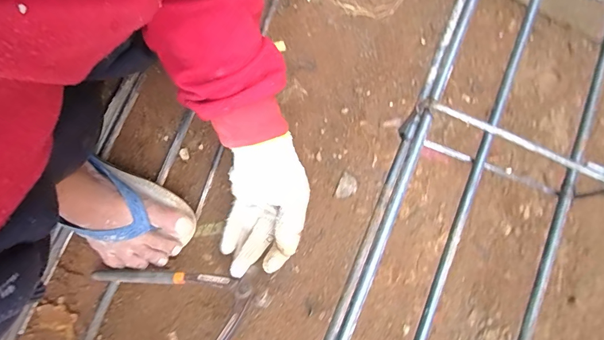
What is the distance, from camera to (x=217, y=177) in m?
0.499

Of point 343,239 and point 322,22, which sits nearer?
point 343,239

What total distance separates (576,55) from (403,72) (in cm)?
23.6

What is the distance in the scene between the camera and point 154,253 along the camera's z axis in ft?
1.490

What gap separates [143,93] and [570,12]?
23.30 inches

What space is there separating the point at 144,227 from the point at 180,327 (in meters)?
0.131

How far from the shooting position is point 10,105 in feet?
0.546

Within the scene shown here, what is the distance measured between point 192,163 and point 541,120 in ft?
1.513

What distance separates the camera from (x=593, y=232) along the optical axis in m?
0.477

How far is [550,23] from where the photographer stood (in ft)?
1.766

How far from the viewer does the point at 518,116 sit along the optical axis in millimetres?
514

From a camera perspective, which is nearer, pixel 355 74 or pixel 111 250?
pixel 111 250

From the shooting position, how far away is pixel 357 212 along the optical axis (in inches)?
19.36

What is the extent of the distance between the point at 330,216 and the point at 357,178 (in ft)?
0.201

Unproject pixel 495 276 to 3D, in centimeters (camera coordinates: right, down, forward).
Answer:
(23.7, 13.0, 47.4)

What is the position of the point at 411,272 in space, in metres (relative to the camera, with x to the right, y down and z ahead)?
(0.143, 0.134, 0.505)

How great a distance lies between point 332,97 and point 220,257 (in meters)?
0.256

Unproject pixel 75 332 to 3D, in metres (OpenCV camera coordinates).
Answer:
(-0.270, 0.193, 0.461)

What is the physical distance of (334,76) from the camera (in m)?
0.532

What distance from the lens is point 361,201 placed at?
49.2 cm

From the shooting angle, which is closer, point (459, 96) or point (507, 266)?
point (507, 266)
